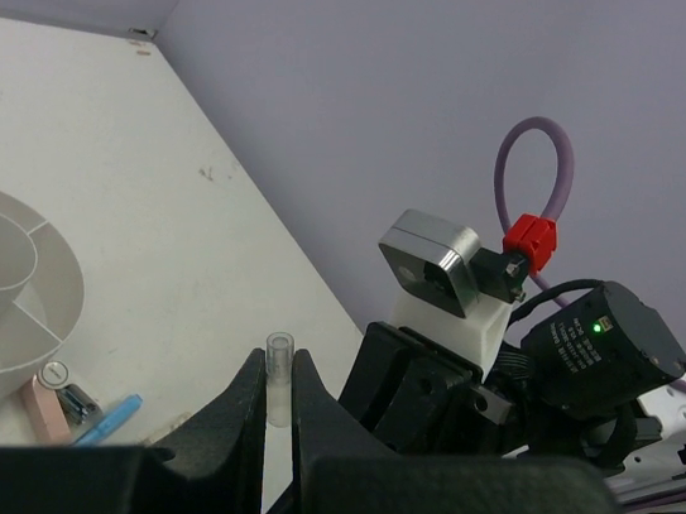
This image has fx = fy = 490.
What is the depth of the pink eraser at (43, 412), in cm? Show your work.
True size ≈ 2.5 cm
Edges: (29, 419), (59, 406)
Apparent size = √((59 − 29)² + (419 − 406)²) = 33 px
Distance from the camera = focal length × true size / apparent size = 490 × 2.5 / 33 = 37.1 cm
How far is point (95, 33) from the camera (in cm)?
74.1
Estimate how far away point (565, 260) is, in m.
0.665
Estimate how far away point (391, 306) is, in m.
0.804
